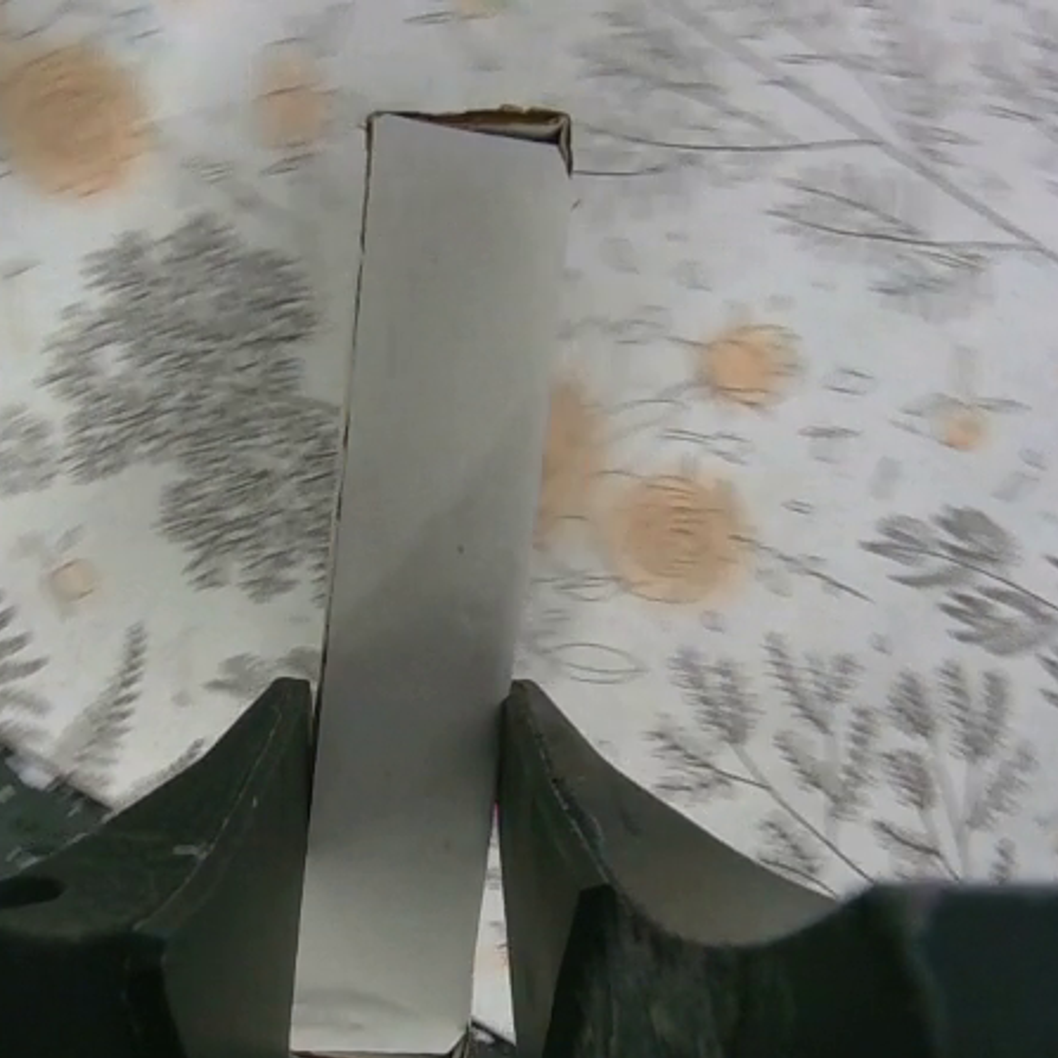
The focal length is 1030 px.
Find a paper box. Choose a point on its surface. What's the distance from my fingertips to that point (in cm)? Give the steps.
Where the fingertips would meet: pixel (404, 706), depth ≈ 14.9 cm
Paper box: pixel (465, 171), depth ≈ 12.2 cm
Ahead = object depth - fingertip depth = 12.2 - 14.9 = -2.7 cm
Right of the fingertips ≈ 0.7 cm
Down from the fingertips ≈ -6.7 cm
Straight-line distance = sqrt(ahead^2 + right^2 + down^2) = sqrt((-2.7)^2 + 0.7^2 + (-6.7)^2) = 7.3 cm
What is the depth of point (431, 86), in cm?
20.0
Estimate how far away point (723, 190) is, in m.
0.205
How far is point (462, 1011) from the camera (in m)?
0.146
